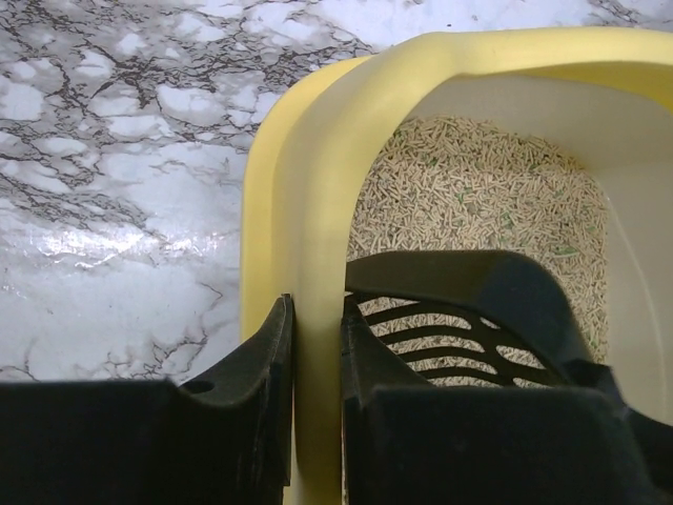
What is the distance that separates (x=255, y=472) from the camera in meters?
0.065

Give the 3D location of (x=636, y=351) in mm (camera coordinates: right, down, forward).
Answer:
(212, 67, 291)

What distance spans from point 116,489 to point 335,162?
0.096m

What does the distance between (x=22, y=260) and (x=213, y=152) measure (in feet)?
0.398

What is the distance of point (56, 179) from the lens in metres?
0.230

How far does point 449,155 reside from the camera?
0.258 m

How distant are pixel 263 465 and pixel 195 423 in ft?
0.106

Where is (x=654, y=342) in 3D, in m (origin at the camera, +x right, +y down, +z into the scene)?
(0.223, 0.060, 0.288)

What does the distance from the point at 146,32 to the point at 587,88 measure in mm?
259

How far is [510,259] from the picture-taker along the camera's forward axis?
9.6 centimetres

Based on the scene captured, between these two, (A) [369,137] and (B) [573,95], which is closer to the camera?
(A) [369,137]

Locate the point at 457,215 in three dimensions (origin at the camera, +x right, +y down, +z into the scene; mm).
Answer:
(77, -28, 268)

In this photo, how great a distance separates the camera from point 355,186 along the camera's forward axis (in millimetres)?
117

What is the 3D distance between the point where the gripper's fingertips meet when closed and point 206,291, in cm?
12.3

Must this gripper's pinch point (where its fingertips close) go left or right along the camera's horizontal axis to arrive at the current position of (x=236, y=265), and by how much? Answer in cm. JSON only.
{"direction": "left", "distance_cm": 5.7}

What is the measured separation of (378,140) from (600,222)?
0.817 ft

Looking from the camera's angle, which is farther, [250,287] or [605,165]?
[605,165]

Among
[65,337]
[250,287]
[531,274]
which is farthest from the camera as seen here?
[65,337]

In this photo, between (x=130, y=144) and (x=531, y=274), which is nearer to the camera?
(x=531, y=274)

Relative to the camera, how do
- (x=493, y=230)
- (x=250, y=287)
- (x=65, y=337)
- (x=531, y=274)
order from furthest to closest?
1. (x=493, y=230)
2. (x=65, y=337)
3. (x=250, y=287)
4. (x=531, y=274)

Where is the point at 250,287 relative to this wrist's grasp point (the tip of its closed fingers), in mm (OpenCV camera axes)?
(-33, -5, 34)

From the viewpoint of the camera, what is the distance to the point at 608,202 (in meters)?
0.291

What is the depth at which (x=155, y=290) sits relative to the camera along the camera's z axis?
0.240 metres

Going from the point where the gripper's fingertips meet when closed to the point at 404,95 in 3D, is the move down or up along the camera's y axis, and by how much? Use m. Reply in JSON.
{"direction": "up", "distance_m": 0.063}

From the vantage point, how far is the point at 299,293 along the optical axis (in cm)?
12.4

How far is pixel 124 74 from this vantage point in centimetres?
24.0

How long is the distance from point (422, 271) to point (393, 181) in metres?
0.149
